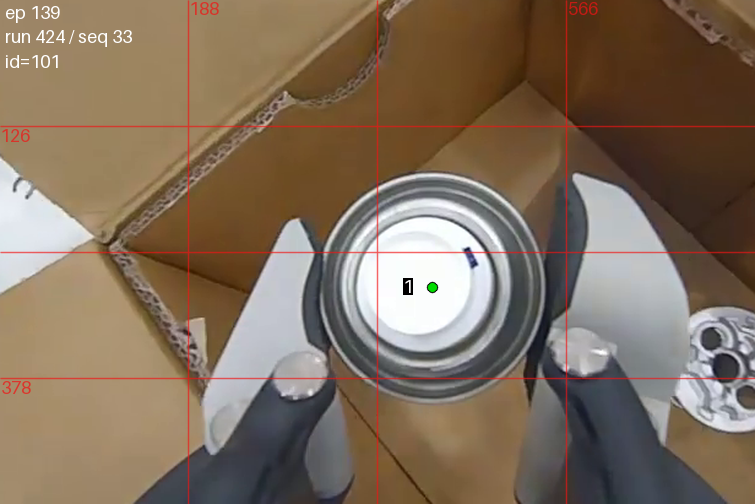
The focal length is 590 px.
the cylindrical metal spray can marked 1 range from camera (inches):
4
